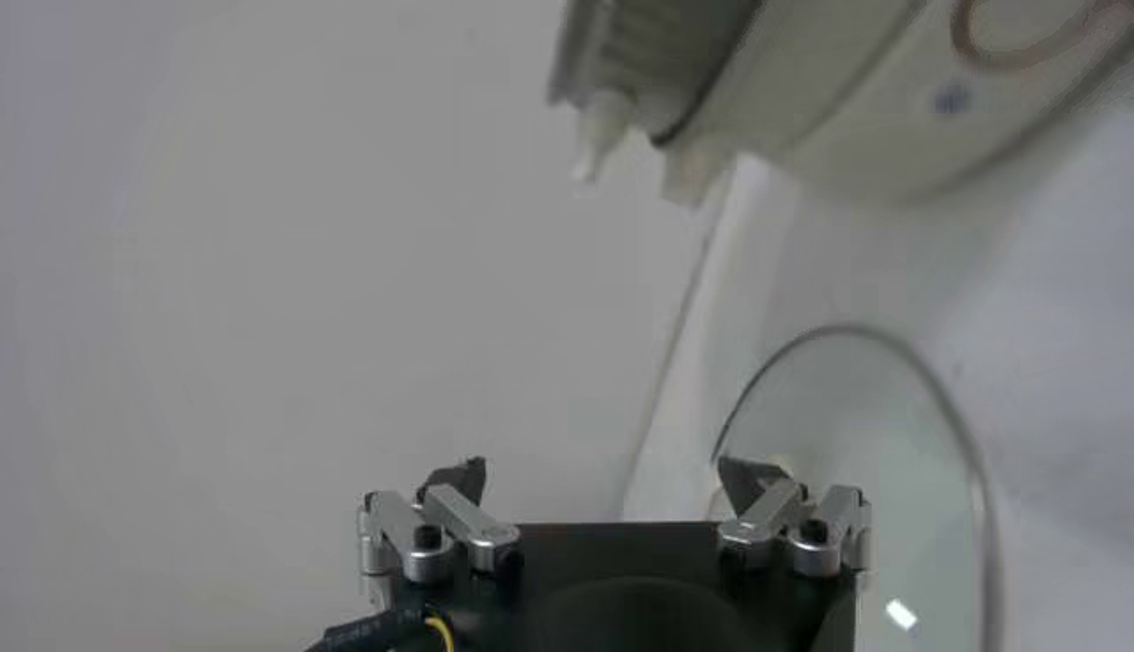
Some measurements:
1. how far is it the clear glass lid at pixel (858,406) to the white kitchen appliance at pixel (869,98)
approx. 168mm
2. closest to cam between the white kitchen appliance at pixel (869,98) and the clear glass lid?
the white kitchen appliance
